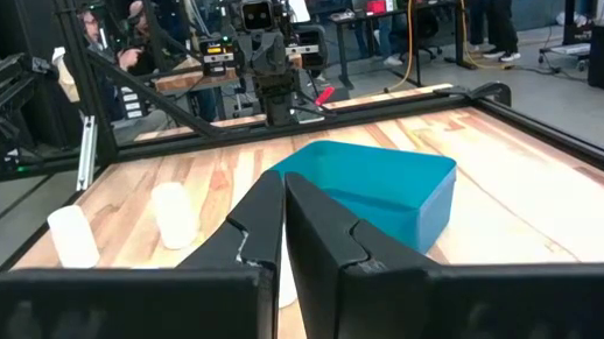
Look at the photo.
I need to move sideways to line up with the blue basket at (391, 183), and the move is 154 millimetres right.
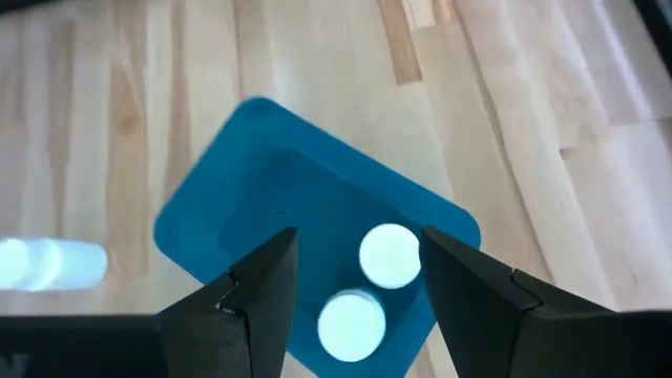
I need to move sideways to line up with the blue basket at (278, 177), and the move is 59 millimetres left.
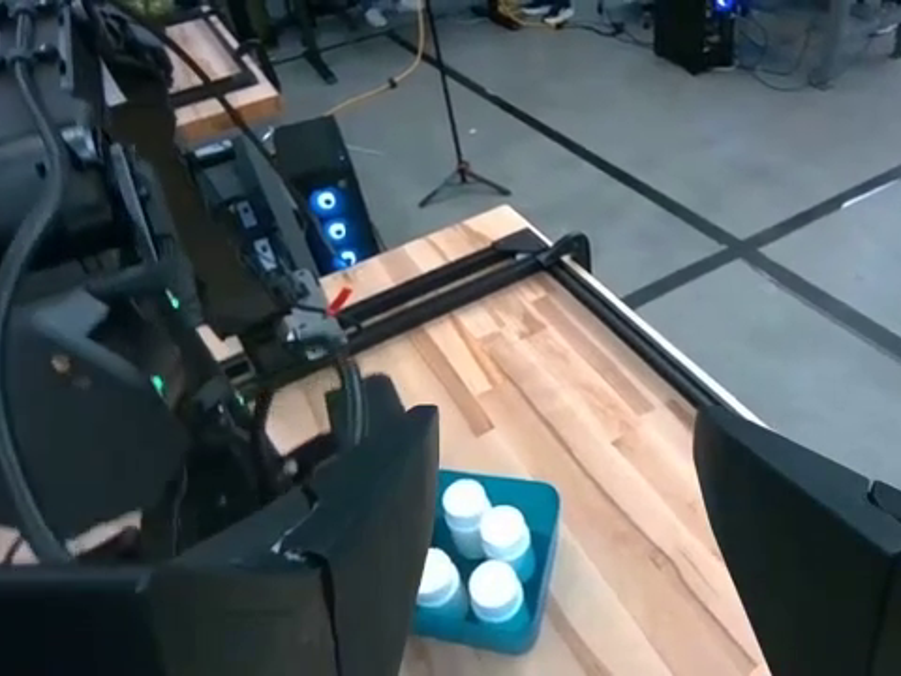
I need to move sideways to line up with the white bottle cap at (494, 584), and the move is 32 millimetres left.
